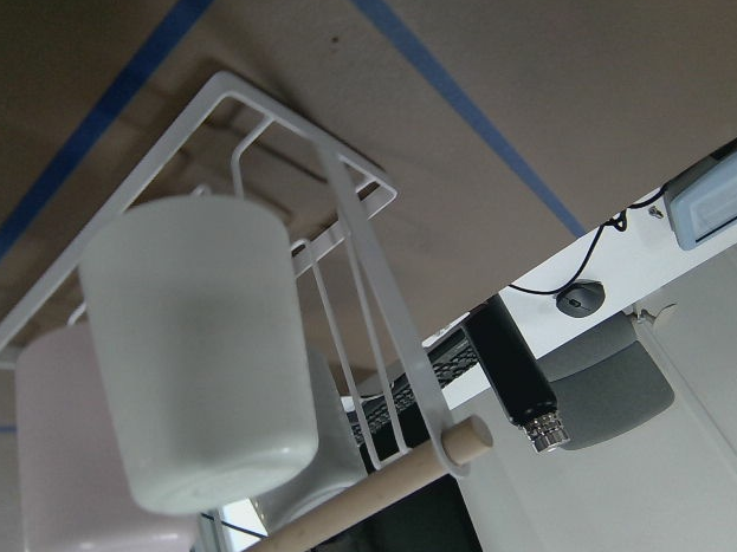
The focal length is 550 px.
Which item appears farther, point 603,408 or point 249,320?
point 603,408

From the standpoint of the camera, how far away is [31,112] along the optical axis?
0.22 meters

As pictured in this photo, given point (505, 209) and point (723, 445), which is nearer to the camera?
point (505, 209)

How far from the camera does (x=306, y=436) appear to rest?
0.18 metres

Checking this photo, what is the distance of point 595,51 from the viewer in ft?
1.00

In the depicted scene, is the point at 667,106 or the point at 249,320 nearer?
the point at 249,320

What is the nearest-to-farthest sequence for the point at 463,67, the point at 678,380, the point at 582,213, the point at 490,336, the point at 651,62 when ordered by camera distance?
the point at 463,67 < the point at 651,62 < the point at 582,213 < the point at 490,336 < the point at 678,380

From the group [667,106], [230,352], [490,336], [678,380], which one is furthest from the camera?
[678,380]

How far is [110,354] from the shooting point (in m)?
0.17

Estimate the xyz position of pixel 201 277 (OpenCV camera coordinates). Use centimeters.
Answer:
(-5.2, 0.0, 17.2)

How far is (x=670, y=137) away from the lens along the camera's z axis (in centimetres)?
41.0

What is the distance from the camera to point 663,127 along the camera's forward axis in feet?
1.30

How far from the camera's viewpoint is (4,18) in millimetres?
185

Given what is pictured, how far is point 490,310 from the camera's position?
76.1cm

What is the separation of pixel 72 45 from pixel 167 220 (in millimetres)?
85

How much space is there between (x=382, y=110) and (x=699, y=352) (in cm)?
225.3

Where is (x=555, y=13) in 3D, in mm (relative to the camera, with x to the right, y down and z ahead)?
(93, -130, 271)

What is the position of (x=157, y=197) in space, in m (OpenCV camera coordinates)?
(-0.107, -0.040, 0.279)

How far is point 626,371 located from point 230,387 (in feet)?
6.76

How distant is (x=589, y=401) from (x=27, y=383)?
201.9 centimetres

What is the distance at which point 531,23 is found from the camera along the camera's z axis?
271 mm

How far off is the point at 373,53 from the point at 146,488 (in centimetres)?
20.1

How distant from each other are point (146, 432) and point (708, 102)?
418mm
